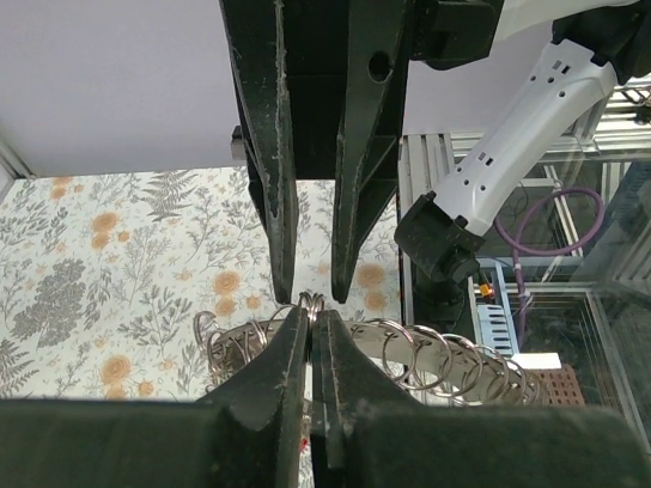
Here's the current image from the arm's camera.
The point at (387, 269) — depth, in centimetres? 64.0 cm
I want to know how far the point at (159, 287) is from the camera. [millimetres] 664 mm
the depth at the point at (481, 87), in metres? 0.745 m
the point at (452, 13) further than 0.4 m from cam Nope
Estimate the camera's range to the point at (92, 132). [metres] 0.834 m
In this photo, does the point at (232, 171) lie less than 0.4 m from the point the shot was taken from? Nope
